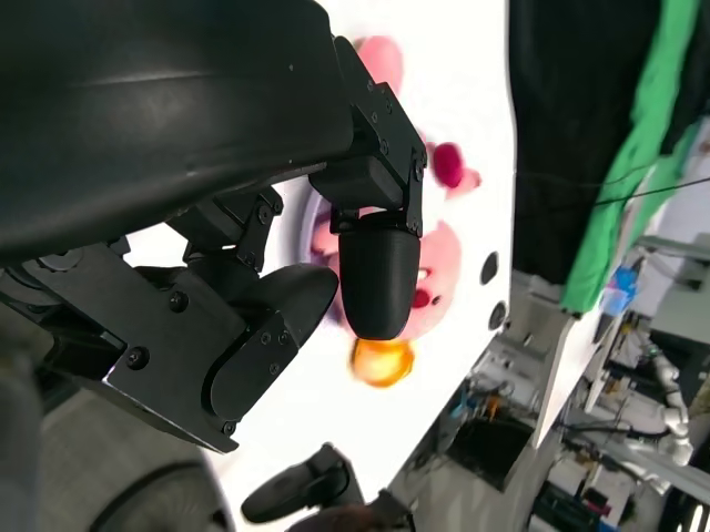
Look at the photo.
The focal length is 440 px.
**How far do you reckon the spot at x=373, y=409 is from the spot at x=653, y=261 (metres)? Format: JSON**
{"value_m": 1.43}

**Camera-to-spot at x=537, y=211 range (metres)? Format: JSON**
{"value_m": 0.99}

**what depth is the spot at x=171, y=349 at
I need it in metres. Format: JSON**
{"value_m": 0.08}

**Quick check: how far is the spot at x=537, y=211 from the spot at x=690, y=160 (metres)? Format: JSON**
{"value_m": 0.76}

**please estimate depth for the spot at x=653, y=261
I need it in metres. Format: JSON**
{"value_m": 1.56}

